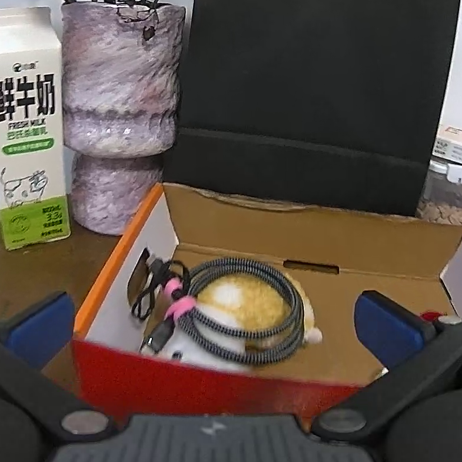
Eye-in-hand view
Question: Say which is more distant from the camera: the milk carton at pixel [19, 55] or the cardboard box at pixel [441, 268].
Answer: cardboard box

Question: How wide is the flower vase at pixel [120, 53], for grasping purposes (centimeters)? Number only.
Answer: 11.0

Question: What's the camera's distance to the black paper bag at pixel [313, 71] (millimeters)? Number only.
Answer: 389

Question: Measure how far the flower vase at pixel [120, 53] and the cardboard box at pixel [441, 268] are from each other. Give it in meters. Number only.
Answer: 0.391

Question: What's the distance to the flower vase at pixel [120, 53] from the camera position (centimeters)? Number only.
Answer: 37.5

